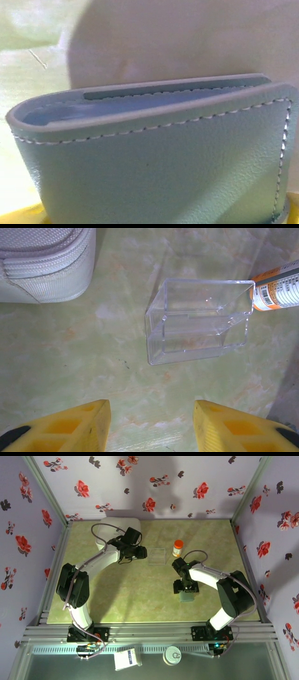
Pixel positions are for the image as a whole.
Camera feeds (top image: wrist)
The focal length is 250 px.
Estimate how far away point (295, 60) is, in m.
0.078
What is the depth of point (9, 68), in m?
0.073
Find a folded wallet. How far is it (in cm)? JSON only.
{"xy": [155, 173], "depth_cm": 5.6}
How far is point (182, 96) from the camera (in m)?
0.075
